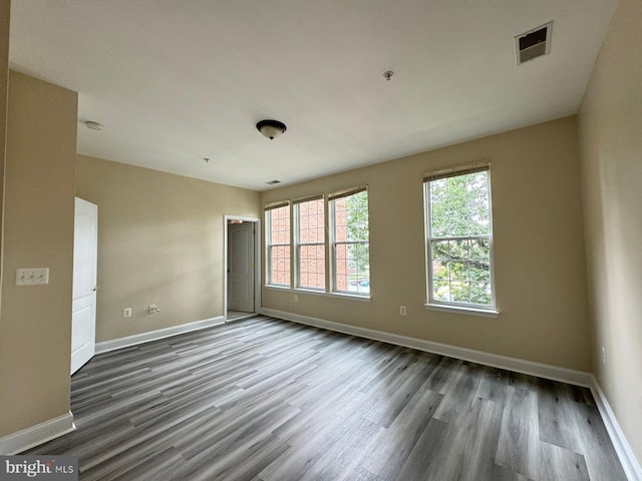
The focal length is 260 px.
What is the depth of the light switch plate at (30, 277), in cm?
187.0
